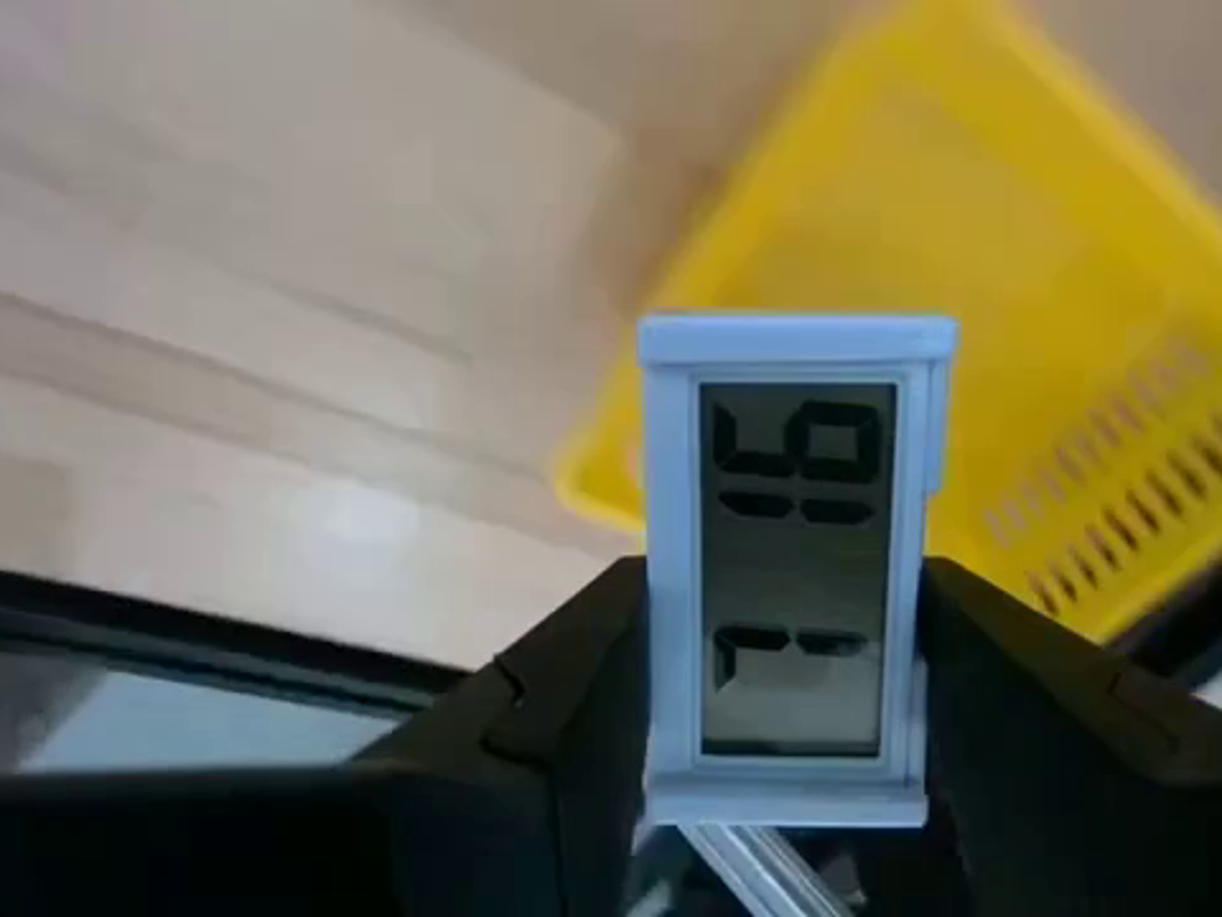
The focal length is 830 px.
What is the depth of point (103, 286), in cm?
18.3
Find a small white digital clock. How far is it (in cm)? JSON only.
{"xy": [795, 398], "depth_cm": 9.2}
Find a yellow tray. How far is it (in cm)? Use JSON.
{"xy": [953, 192], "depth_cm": 19.4}
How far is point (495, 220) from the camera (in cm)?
18.6
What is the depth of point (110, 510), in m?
0.222
